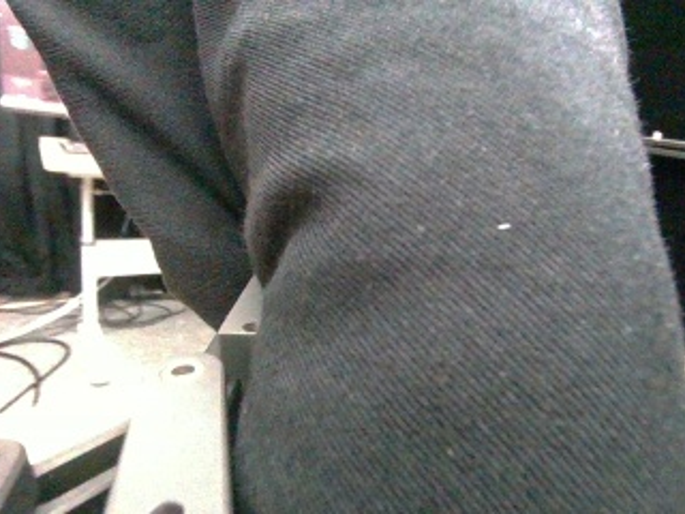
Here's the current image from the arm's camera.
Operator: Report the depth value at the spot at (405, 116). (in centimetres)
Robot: 6.6 centimetres
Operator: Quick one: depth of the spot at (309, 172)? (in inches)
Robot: 2.7 inches
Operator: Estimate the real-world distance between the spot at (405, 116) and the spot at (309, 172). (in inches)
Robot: 0.6 inches
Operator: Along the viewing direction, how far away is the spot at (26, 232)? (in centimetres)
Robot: 197.6 centimetres
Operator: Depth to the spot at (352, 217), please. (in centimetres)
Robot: 6.5 centimetres
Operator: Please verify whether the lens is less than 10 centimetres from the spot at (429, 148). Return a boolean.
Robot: true
